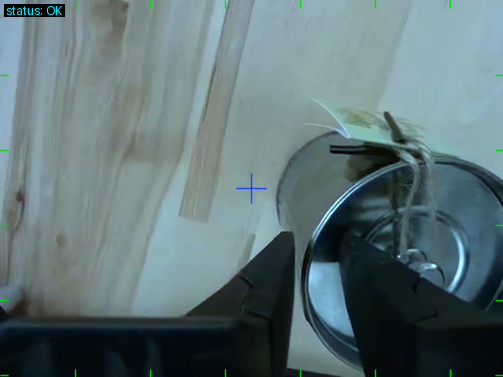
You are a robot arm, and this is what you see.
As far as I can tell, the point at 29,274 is 20 centimetres from the camera.
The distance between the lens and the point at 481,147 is 17 centimetres.
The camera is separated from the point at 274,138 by 17 centimetres.
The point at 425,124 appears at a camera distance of 17 centimetres.
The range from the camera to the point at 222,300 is 6 centimetres.
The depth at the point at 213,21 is 16 centimetres.
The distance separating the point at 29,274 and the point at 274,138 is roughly 16 centimetres.
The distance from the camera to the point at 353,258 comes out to 8 centimetres.
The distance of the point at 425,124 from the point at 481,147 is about 4 centimetres.
